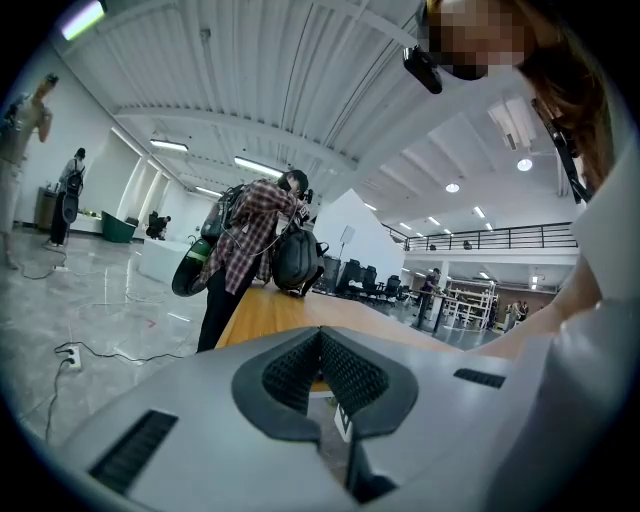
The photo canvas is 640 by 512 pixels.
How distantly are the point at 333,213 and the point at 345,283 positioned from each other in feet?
6.490

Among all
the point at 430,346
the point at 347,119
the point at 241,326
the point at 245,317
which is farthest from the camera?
the point at 347,119

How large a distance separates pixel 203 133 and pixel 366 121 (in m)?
3.218

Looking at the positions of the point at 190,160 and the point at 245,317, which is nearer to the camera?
the point at 245,317

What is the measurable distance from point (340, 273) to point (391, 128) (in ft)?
11.535

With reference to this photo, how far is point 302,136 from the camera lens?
2141mm

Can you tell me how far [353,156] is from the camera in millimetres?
2385

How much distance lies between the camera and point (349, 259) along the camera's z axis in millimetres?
4435

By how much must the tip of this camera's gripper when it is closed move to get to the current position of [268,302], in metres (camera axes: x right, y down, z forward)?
(-0.256, 0.183, 0.587)

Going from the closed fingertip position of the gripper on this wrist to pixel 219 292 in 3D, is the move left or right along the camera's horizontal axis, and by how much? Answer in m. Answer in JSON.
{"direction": "left", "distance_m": 0.515}

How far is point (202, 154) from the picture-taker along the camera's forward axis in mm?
3020

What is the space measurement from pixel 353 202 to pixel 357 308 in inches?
160.30

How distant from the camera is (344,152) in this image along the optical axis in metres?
2.340

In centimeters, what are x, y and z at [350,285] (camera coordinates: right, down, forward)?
(78.2, 80.3, 374.8)

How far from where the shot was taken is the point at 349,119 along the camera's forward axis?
1.660m

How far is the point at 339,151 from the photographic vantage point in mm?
2354

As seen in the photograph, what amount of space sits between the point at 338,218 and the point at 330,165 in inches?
66.19

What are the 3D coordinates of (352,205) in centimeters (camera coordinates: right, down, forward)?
(102.1, -150.8, 452.9)

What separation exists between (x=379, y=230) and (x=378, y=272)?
1488mm

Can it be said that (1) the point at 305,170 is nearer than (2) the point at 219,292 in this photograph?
No

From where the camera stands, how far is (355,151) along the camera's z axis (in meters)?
2.256

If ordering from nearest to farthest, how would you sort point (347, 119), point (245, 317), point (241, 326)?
point (241, 326)
point (245, 317)
point (347, 119)

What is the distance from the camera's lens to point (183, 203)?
4.728 meters

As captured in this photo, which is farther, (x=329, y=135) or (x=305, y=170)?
(x=305, y=170)

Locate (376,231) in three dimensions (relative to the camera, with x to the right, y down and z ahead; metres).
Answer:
(1.974, -0.780, 5.044)

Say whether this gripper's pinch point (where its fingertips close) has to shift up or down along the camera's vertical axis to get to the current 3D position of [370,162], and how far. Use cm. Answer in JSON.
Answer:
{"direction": "up", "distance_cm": 149.8}

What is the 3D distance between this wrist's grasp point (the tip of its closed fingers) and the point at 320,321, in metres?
0.585
